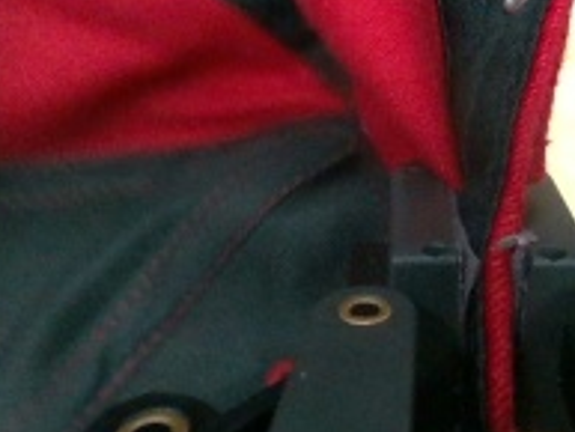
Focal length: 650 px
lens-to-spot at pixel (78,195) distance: 17.4 centimeters
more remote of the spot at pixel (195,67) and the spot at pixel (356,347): the spot at pixel (195,67)
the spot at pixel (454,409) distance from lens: 7.9 centimeters
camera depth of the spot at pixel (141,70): 16.7 centimeters
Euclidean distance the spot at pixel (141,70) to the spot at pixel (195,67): 1.4 centimeters
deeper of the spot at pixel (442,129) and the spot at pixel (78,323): the spot at pixel (78,323)
